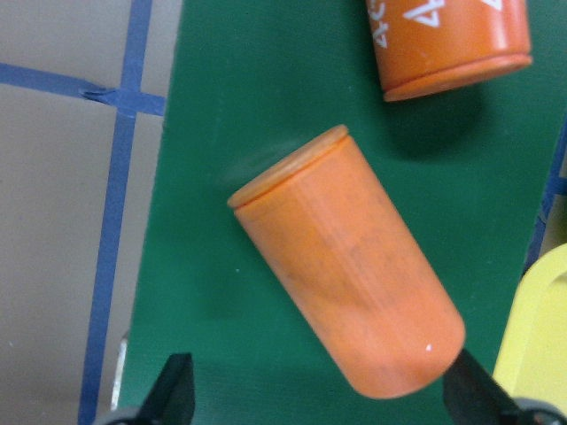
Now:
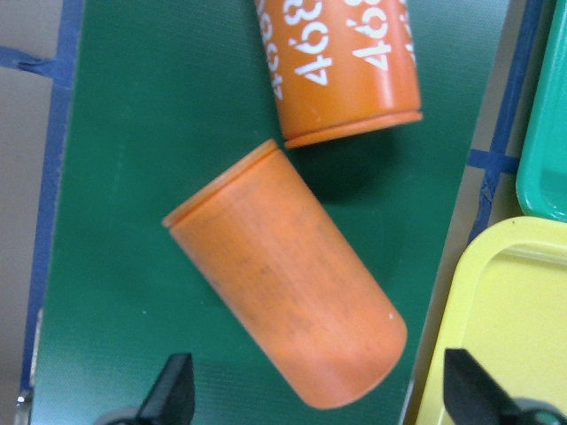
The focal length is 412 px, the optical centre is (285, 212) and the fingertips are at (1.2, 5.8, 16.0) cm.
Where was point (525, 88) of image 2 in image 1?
out of view
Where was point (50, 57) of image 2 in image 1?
[115, 87]
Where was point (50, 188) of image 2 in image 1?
[113, 212]
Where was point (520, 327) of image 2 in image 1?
out of view
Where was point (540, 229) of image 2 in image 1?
out of view
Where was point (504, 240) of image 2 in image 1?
[563, 264]
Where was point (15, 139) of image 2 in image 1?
[79, 166]
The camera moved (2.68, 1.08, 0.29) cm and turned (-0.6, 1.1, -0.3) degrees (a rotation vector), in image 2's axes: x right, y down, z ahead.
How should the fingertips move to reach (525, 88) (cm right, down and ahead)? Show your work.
Match in image 1: out of view, so can't triangulate
Depth ≈ 22.7 cm
Right of the camera = (x − centre x) × depth ÷ focal length = (525 − 285) × 22.7 ÷ 412 = 13.2 cm
Down from the camera = (y − centre y) × depth ÷ focal length = (88 − 212) × 22.7 ÷ 412 = -6.8 cm
Offset = (right, down, depth) − fingertips = (13.2, -6.8, 22.7) − (1.2, 5.8, 16.0) = (12.0, -12.6, 6.7) cm
Is that point where the fingertips would close? no
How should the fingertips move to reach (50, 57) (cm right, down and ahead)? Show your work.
Match in image 1: (115, 87)
Lens distortion: small
Corrected for the turn = (115, 87) rotated by (0.6, -1.1, 0.3) degrees = (106, 80)
Parallax in x = 106 − 50 = 56 px
Pixels from centre = 106 − 285 = -179 px
Depth = (focal length × move right − pixels from centre × move ahead) ÷ parallax = (412 × 2.68 − (-179) × 0.29) ÷ 56 = (1104.16 − (-51.91)) ÷ 56 = 1156.07 ÷ 56 = 20.6 cm
Right of the camera = (x − centre x) × depth ÷ focal length = (50 − 285) × 20.6 ÷ 412 = -11.8 cm
Down from the camera = (y − centre y) × depth ÷ focal length = (57 − 212) × 20.6 ÷ 412 = -7.8 cm
Offset = (right, down, depth) − fingertips = (-11.8, -7.8, 20.6) − (1.2, 5.8, 16.0) = (-13.0, -13.6, 4.6) cm
Is that point where the fingertips would close? no
